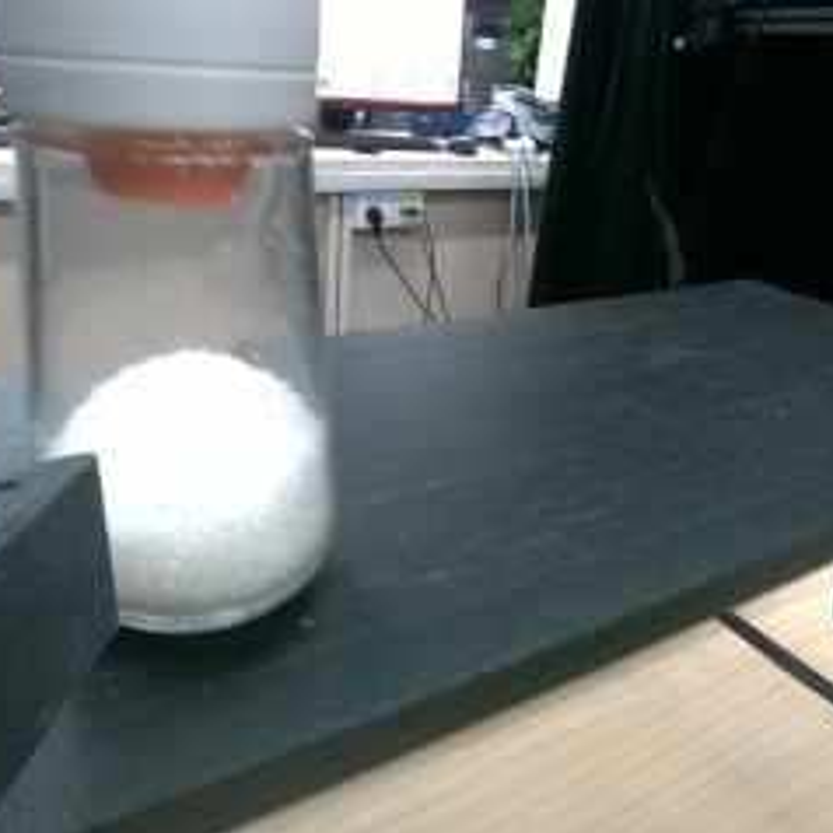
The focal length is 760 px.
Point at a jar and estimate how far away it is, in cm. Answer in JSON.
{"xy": [162, 176], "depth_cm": 12.3}
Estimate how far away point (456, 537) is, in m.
0.20
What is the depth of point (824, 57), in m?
1.16
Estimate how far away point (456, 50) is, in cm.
187.9
